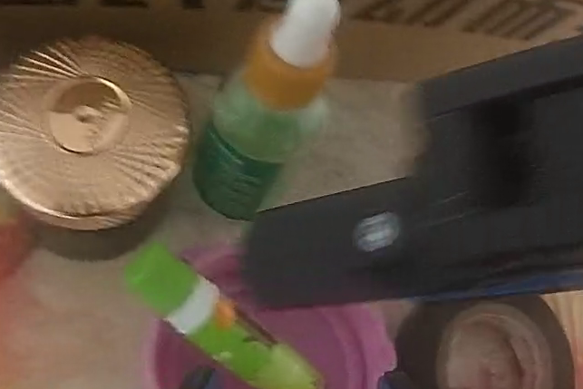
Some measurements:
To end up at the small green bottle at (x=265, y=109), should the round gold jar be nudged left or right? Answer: right
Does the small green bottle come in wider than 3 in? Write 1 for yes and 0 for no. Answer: 0
